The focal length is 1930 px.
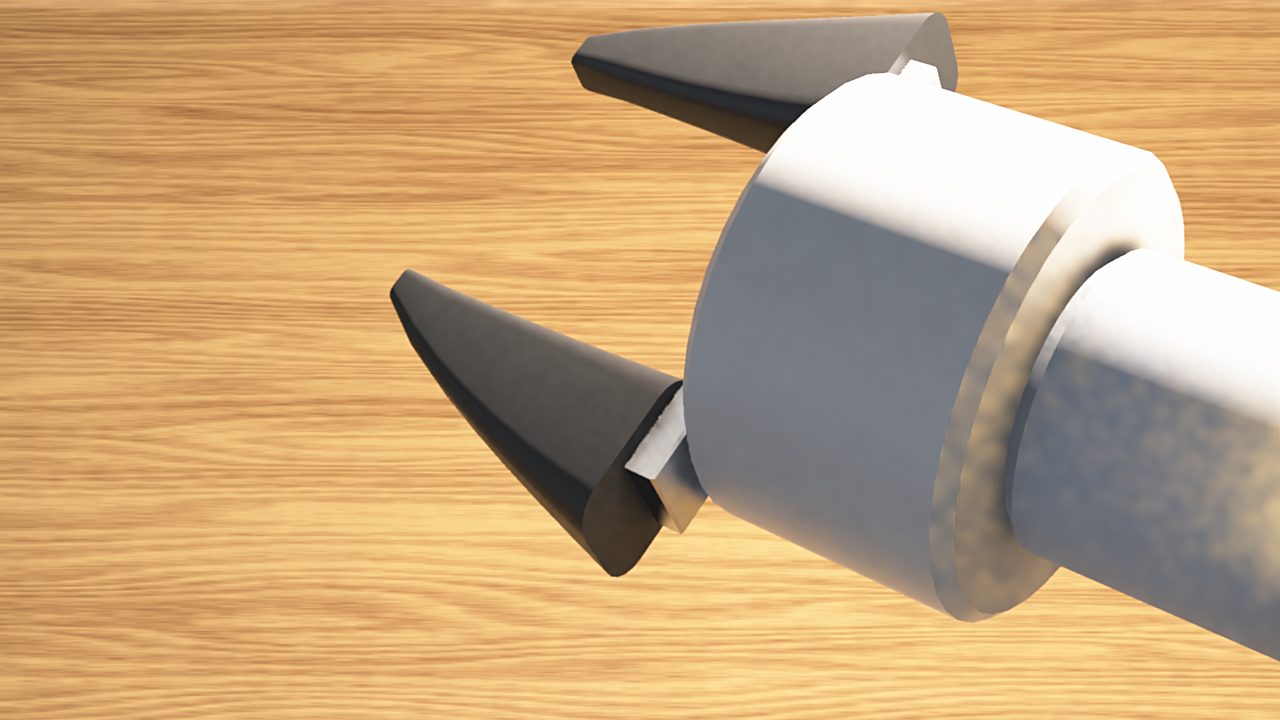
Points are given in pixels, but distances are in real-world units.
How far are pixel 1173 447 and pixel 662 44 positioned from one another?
0.138 meters

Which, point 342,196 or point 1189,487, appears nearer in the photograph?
point 1189,487

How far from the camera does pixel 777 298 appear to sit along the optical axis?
0.288 metres

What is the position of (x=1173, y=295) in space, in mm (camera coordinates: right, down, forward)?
(77, -9, 280)

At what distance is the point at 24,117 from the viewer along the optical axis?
89.4 centimetres

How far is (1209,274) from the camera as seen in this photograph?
0.287m

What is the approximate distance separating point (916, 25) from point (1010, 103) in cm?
56.3

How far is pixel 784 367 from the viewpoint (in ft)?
0.943

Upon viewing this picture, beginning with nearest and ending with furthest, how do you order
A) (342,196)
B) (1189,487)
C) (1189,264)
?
(1189,487) → (1189,264) → (342,196)

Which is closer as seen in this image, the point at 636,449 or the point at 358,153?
the point at 636,449

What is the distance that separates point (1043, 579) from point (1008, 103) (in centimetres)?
59.5

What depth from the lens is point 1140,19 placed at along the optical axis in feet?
3.010

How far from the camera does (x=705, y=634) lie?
28.62 inches

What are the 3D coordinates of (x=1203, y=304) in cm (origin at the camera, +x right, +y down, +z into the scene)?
(8.1, -0.8, 27.8)

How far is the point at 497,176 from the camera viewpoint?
866 millimetres

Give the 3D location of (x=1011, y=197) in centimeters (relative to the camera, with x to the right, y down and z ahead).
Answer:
(5.4, -2.4, 27.9)

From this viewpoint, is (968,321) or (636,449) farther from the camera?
(636,449)

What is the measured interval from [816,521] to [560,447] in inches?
1.76

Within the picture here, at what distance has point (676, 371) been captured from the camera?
800mm

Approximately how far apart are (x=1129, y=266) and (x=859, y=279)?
0.041 m

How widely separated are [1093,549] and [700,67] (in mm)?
124

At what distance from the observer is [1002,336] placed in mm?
272

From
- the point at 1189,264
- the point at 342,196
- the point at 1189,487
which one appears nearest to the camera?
the point at 1189,487
